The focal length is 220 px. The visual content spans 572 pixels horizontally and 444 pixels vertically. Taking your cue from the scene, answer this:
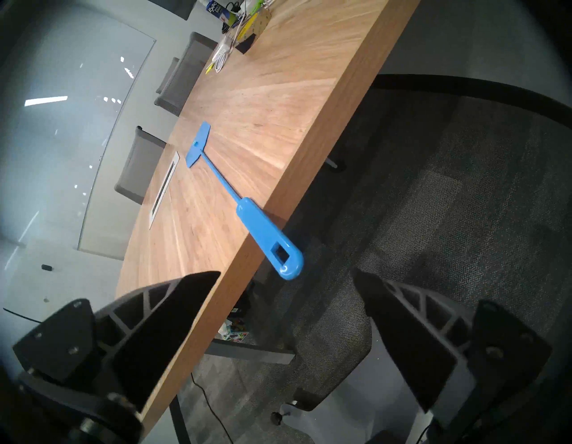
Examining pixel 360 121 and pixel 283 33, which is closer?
pixel 283 33

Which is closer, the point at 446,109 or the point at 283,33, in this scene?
the point at 283,33

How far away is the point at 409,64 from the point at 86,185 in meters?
3.270

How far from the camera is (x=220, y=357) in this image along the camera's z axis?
4.766ft

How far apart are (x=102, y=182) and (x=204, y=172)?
287.8 cm

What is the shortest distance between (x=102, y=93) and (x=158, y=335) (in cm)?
309.5

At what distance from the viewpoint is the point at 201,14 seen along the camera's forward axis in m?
2.117

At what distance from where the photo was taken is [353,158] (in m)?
1.082

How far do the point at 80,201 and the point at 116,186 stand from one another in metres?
1.755

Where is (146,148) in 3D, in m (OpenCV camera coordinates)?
(-0.794, -0.394, 1.183)

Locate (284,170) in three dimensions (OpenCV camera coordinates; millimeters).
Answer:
(1, -41, 191)

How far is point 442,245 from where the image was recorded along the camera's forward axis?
692 mm

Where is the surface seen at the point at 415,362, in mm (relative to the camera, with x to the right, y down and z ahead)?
(44, 49, 63)

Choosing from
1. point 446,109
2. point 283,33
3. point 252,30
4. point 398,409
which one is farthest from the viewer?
point 446,109

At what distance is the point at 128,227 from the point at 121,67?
1.961 m

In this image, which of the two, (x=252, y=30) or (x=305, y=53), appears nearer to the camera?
(x=305, y=53)

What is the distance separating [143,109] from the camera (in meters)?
2.289

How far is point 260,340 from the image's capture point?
1200mm

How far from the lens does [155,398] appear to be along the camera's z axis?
0.919 feet

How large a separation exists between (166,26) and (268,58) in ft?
9.398

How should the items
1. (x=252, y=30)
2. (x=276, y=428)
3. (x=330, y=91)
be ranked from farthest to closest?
(x=276, y=428)
(x=252, y=30)
(x=330, y=91)

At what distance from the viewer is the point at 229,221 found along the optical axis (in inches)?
9.48

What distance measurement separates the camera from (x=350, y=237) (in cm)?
97.0
